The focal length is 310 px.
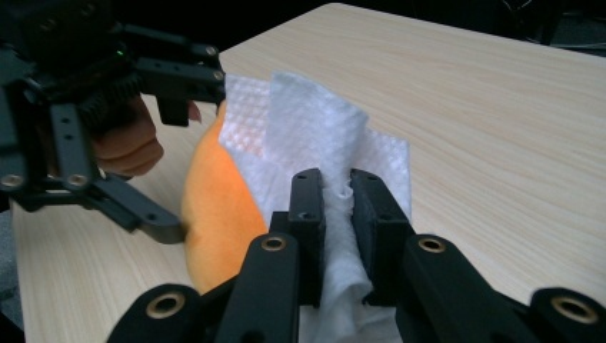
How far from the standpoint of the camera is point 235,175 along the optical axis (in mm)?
126

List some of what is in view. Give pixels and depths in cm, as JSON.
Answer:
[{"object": "white wipe", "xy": [300, 120], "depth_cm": 12.9}, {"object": "ball", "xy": [216, 215], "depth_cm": 11.7}]

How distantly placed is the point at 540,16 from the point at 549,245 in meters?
1.730

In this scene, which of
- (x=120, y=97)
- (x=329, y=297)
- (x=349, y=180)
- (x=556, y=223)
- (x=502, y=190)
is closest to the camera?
(x=329, y=297)

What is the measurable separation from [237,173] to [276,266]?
0.071 meters

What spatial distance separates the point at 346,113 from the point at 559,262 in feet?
0.636

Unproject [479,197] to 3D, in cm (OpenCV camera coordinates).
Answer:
(14.2, 2.1, 24.9)

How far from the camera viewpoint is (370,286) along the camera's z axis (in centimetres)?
7.5

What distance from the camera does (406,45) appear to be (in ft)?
1.464

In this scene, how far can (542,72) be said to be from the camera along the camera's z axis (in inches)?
13.90

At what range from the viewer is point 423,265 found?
61mm

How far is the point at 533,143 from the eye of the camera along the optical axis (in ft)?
0.919

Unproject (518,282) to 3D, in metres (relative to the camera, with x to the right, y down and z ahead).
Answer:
(0.140, 0.072, 0.200)

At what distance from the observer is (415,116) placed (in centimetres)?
33.3

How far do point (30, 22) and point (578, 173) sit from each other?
360 mm

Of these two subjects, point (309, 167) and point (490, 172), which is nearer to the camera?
point (309, 167)

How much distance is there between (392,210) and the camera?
7.8 centimetres

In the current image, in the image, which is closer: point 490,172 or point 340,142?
point 340,142
